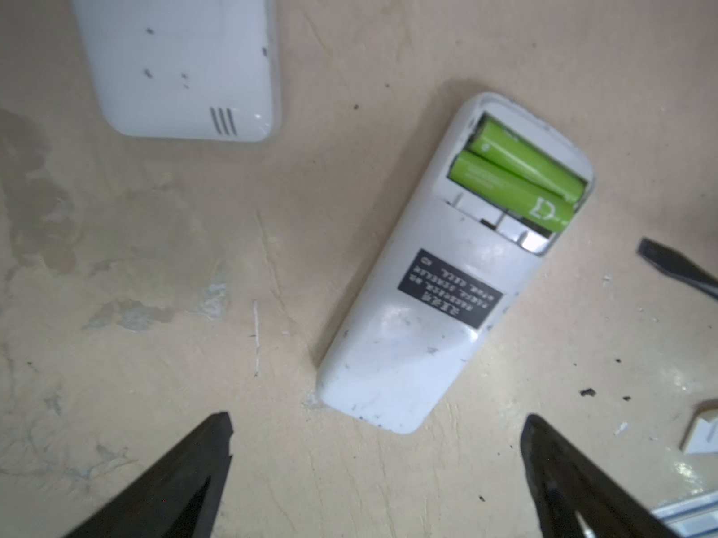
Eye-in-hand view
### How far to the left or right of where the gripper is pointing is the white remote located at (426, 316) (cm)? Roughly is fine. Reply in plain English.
Should be 2 centimetres to the right.

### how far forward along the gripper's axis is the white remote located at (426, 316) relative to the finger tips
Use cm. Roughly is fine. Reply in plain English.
4 centimetres from the fingertips.

